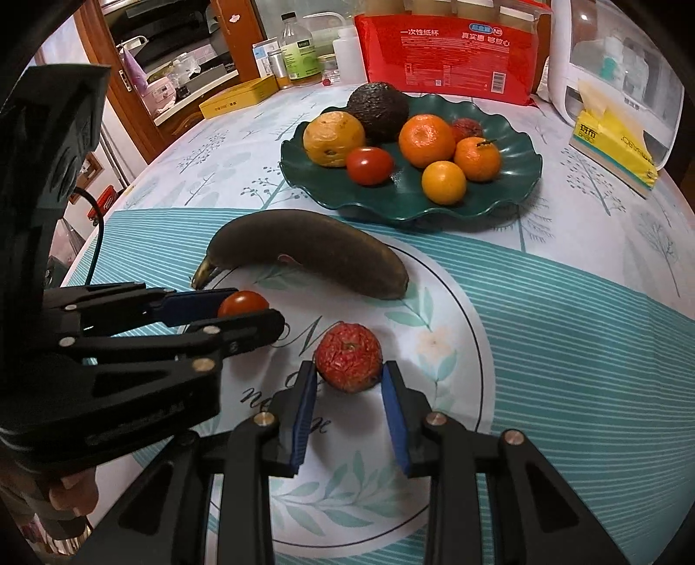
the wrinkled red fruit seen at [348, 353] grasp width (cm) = 3.0
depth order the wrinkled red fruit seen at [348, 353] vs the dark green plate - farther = dark green plate
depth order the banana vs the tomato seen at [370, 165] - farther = tomato
